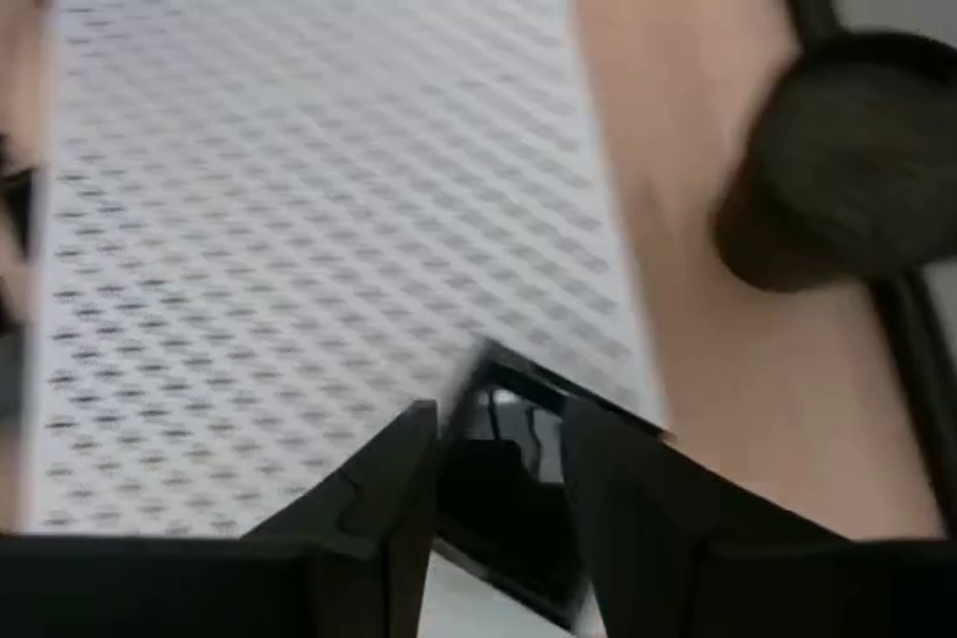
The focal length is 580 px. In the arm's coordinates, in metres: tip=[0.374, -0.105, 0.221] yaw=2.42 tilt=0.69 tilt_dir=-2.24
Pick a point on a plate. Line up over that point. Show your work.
Plate: pixel (509, 470)
Where the gripper would land: (486, 454)
Offset right in the image ≈ 0.007 m
Offset up in the image ≈ -0.005 m
Image right, in the arm's axes = (cos(yaw), sin(yaw)) = (cos(2.42), sin(2.42)) = (-0.751, 0.661)
Image up, in the arm's axes = (-sin(yaw), cos(yaw)) = (-0.661, -0.751)
Move = offset right × image right + offset up × image up = 0.007 × (-0.751, 0.661) + (-0.005) × (-0.661, -0.751) = (-0.002, 0.008) m
Target = tip + move = (0.374, -0.105) + (-0.002, 0.008) = (0.372, -0.097) m
Distance to move = √((-0.002)² + 0.008²) = 0.008 m
Already lined up (within 0.02 m)? 0.008 < 0.02, so yes
